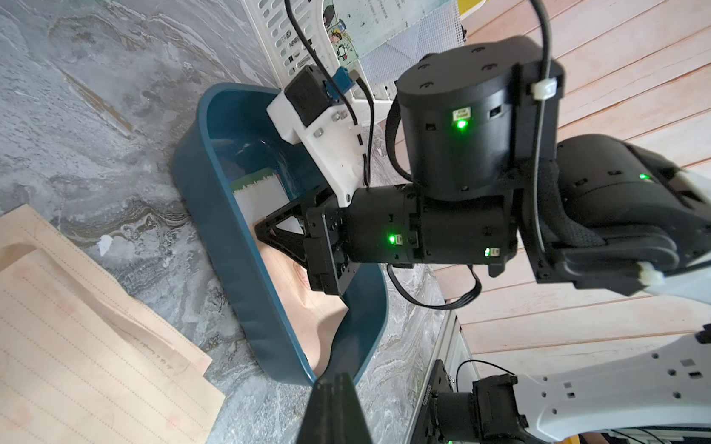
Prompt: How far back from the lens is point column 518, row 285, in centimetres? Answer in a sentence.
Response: I'd estimate 68.3cm.

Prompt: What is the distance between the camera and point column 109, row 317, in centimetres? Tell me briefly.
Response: Maybe 15.0cm.

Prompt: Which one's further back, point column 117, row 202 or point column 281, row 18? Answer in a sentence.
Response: That's point column 281, row 18.

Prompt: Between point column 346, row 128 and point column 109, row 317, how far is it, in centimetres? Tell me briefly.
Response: Just about 19.4cm.

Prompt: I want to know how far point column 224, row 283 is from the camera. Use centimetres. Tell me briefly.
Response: About 21.5cm.

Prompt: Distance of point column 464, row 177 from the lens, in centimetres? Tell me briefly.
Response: Close to 15.6cm.

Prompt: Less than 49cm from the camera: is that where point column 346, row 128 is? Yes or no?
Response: Yes.

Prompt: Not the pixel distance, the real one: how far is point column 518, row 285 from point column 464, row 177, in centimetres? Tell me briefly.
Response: approx 63.1cm

